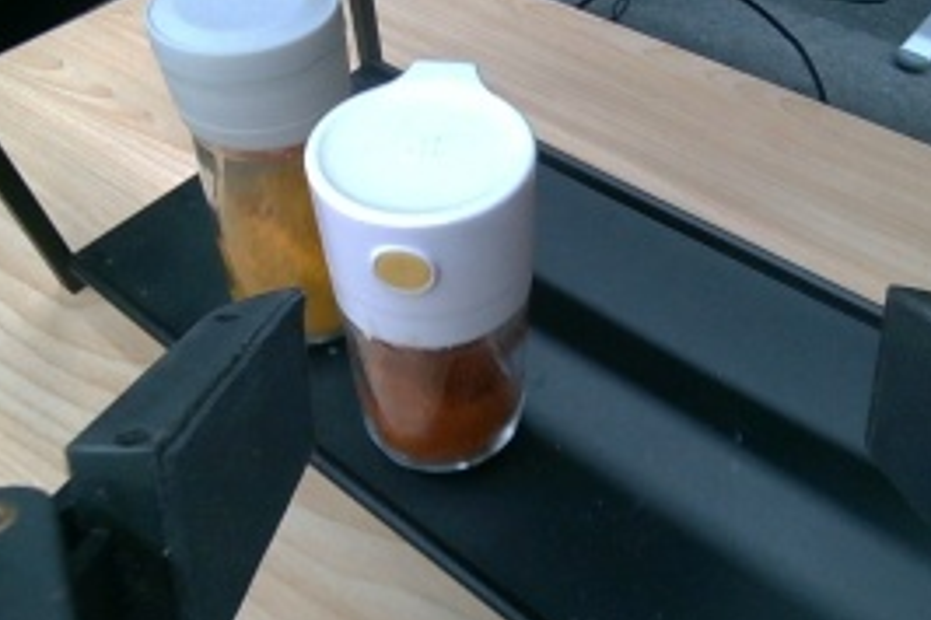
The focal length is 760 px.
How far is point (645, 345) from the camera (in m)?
0.32
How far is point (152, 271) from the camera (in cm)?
33.6
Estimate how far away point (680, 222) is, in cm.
35.8
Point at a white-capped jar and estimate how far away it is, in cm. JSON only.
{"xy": [421, 152], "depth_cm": 19.6}
